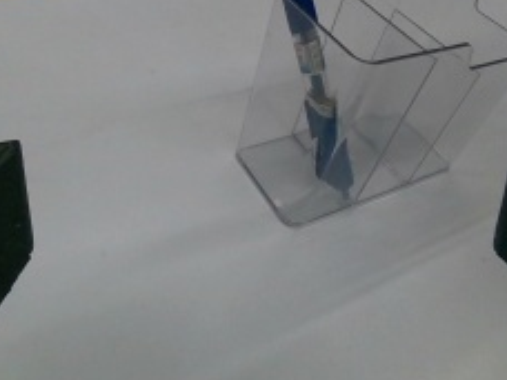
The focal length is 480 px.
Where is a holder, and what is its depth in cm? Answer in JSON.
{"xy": [423, 58], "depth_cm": 18.7}
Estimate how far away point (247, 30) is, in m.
0.372
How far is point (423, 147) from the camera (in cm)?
24.9
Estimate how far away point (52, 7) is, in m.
0.345
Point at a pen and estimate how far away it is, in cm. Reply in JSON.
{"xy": [330, 154], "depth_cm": 20.9}
